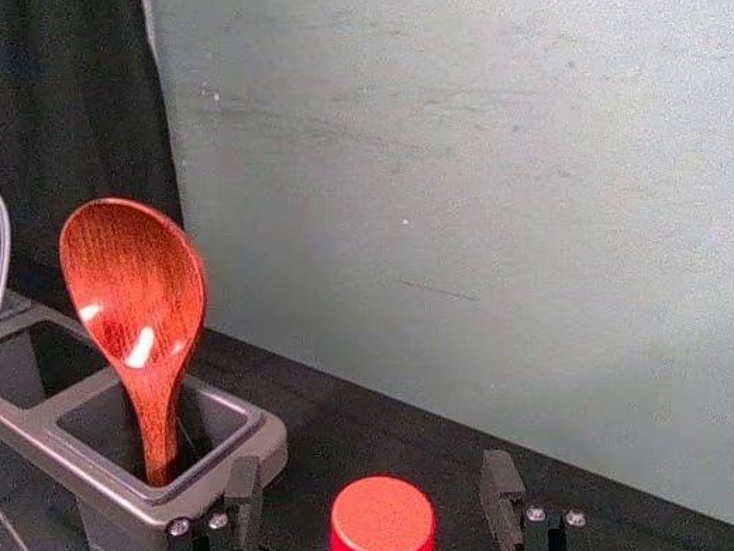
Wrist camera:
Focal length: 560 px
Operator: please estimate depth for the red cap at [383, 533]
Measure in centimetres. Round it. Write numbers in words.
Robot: fifteen centimetres
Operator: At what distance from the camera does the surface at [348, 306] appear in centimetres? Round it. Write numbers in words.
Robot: eighty-five centimetres
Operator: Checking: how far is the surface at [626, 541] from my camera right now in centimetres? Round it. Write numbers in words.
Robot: thirty-five centimetres
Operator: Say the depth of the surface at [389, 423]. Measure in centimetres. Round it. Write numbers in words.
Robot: forty-four centimetres
